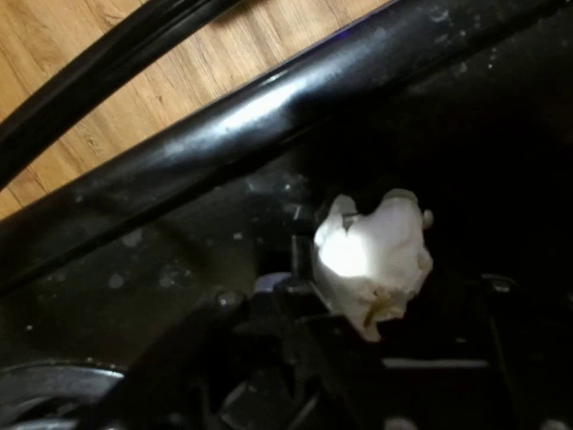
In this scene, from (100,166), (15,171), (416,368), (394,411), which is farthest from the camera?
(15,171)

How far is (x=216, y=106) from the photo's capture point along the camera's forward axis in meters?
0.157

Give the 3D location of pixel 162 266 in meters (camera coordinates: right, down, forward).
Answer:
(-0.051, 0.021, 0.181)

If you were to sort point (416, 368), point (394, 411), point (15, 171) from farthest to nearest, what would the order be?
point (15, 171)
point (416, 368)
point (394, 411)

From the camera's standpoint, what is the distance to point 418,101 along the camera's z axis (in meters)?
0.159

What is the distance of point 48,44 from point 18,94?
142 millimetres

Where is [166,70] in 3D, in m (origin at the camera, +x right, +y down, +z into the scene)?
(-0.280, -0.339, 1.028)

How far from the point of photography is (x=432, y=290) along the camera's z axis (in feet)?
0.571

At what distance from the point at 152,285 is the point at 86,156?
101.7 cm

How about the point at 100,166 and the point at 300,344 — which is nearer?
the point at 300,344

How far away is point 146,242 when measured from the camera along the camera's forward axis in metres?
0.178

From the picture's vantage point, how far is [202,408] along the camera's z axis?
9.8 centimetres

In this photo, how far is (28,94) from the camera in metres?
1.051

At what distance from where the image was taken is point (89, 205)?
0.165 metres

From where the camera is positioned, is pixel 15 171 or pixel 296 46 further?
pixel 296 46

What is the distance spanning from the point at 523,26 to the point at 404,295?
0.100 metres

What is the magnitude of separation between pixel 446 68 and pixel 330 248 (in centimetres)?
7.6

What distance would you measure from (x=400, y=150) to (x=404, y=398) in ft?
0.351

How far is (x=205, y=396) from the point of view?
99 millimetres

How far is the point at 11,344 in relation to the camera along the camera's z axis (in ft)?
0.637

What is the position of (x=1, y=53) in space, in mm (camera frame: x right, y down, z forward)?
(-663, -376, 1026)

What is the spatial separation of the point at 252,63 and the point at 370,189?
3.027 feet

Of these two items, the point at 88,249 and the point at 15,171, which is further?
the point at 15,171
